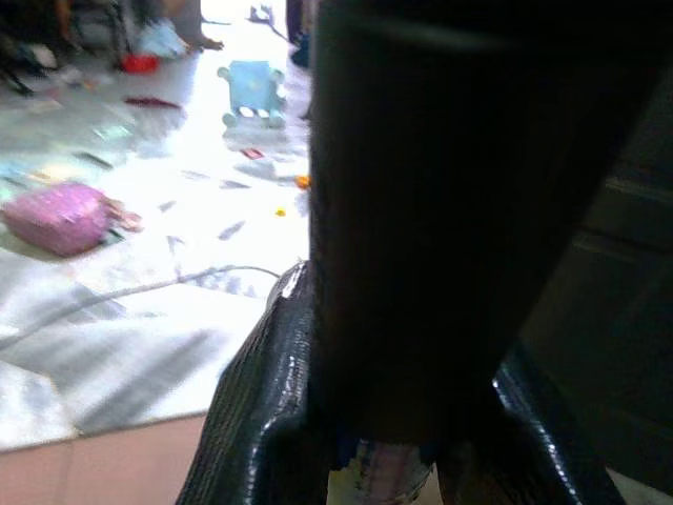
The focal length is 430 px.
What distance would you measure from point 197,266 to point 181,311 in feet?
0.62

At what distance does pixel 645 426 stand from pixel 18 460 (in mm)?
1216

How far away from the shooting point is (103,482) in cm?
80.7

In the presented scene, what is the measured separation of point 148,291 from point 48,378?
12.42 inches

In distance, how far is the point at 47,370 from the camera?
3.183 ft

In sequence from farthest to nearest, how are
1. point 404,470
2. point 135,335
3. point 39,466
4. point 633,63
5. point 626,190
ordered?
point 135,335
point 39,466
point 626,190
point 404,470
point 633,63

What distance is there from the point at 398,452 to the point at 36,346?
47.73 inches

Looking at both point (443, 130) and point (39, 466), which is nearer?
point (443, 130)

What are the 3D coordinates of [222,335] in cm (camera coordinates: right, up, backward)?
(-29.5, -22.7, -109.9)

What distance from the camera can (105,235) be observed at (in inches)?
53.83

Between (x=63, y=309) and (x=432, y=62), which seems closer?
(x=432, y=62)

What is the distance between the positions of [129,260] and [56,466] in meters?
0.61

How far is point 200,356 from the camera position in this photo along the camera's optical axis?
104.2 centimetres

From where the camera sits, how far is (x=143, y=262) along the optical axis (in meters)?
1.29

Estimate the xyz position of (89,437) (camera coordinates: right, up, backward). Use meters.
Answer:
(-0.503, -0.387, -0.867)

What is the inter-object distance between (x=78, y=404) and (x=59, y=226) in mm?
536

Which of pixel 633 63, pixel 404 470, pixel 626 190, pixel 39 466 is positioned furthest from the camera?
pixel 39 466

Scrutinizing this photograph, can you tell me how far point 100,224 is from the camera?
1294 millimetres

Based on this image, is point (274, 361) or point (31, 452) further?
point (31, 452)

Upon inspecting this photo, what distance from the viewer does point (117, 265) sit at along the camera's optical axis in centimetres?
126.6

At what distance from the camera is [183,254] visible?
4.388 feet

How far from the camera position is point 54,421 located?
0.89m

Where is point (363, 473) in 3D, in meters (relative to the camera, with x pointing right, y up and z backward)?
(0.004, -0.038, -0.072)
